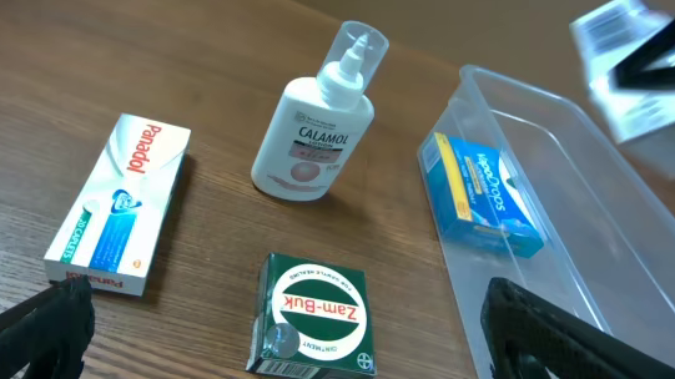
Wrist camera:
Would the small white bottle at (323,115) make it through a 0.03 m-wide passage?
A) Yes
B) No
B

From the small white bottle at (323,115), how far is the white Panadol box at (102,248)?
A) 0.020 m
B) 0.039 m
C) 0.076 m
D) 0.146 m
D

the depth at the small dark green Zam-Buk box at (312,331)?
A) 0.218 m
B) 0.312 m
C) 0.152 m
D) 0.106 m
A

